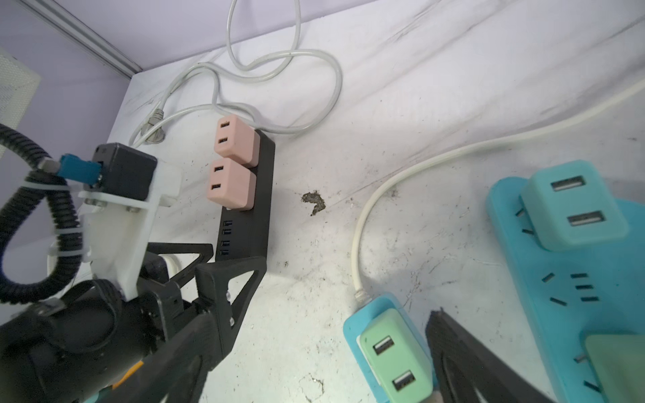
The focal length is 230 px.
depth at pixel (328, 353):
0.214 m
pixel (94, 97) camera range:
0.517 m
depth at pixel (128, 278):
0.148 m
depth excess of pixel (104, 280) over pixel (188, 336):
0.072 m
